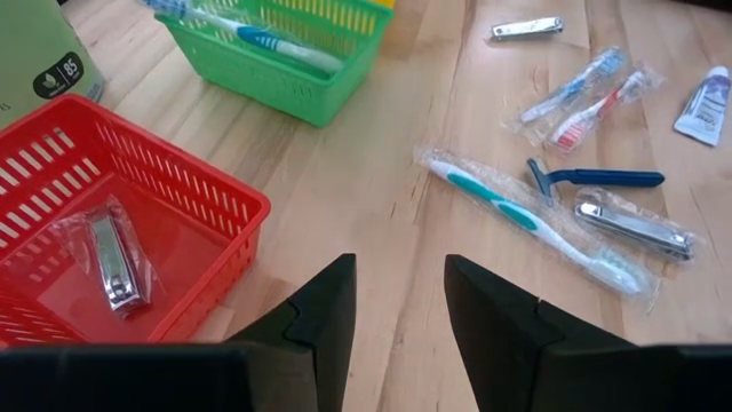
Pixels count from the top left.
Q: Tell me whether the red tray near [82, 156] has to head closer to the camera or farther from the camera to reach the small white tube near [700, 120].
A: Farther.
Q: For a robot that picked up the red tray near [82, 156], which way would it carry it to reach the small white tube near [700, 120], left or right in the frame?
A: Right.
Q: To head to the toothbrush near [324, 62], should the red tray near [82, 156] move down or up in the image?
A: Up.
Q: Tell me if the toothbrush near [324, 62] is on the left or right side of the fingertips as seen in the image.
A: Left.
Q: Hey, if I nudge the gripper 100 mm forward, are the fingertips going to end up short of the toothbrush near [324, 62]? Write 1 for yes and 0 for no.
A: 1
